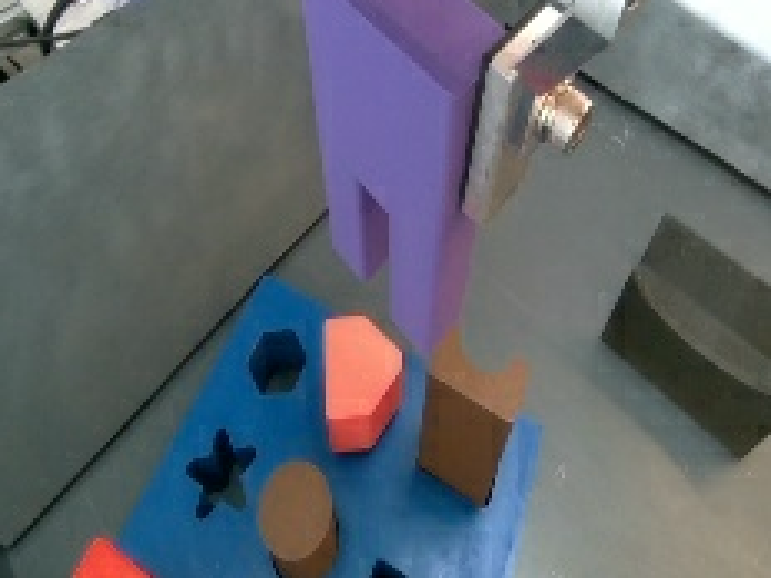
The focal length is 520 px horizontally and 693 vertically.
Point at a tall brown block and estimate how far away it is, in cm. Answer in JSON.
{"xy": [470, 413], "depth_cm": 27.1}
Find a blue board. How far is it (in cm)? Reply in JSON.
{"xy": [456, 556], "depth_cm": 31.9}
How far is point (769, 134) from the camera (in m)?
0.517
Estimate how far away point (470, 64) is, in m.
0.116
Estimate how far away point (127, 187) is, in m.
0.411
